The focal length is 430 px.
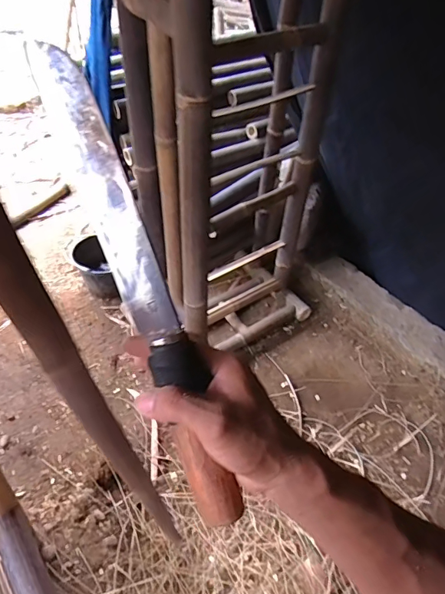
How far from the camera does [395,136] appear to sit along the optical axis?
1554 mm

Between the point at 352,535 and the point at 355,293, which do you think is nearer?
the point at 352,535

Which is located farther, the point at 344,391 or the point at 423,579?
the point at 344,391

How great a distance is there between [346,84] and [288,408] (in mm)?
1221

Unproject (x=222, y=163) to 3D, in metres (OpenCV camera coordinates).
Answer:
(0.002, -0.578, 1.869)

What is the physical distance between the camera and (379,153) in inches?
65.35

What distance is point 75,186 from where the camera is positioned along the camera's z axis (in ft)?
8.030

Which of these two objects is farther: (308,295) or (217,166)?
(308,295)

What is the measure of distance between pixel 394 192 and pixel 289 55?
68.5 cm

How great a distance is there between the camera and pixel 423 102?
4.437ft

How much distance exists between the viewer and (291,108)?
183.1 cm

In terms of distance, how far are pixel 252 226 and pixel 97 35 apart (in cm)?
99.5

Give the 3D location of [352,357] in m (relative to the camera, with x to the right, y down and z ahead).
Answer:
(0.547, 0.253, 1.808)

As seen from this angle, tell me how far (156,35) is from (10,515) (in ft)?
3.618

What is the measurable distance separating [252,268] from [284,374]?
0.547 metres

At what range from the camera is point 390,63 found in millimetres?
1388

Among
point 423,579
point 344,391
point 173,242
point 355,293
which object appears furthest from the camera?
point 355,293

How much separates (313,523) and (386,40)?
1522mm

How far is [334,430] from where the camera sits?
158.9cm

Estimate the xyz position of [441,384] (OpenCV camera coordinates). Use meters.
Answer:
(0.878, 0.349, 1.724)

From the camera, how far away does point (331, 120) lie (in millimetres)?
1723

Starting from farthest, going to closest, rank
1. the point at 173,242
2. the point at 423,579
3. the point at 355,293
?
1. the point at 355,293
2. the point at 173,242
3. the point at 423,579

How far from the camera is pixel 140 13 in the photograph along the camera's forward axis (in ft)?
2.618
